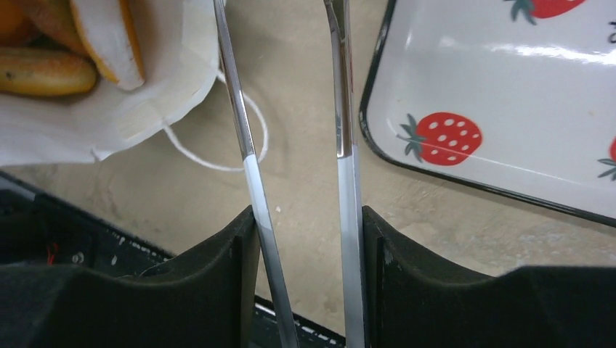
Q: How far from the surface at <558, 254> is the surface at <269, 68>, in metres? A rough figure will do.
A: Somewhere around 0.30 m.
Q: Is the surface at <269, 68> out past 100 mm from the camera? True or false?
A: true
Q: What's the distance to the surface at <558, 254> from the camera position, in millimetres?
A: The depth is 239 mm.
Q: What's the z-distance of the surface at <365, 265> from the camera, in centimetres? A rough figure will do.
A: It's roughly 12 cm from the lens.
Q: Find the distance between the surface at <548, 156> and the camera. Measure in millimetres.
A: It's roughly 233 mm from the lens.
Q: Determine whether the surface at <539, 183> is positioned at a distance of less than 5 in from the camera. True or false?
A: false
